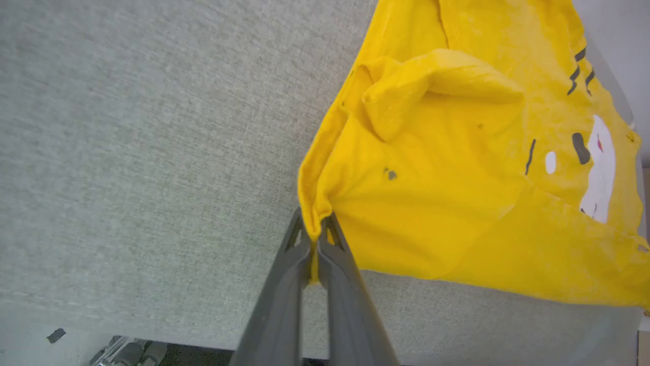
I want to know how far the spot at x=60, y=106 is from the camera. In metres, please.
about 0.082 m
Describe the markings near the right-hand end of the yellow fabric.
dark stripes and white patches
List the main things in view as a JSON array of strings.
["yellow cloth", "grey fabric-like surface", "gripper fingers"]
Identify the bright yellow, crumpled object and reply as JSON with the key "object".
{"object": "garment"}
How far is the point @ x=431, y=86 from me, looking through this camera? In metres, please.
about 0.122 m
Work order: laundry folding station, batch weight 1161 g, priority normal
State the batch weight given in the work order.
1161 g
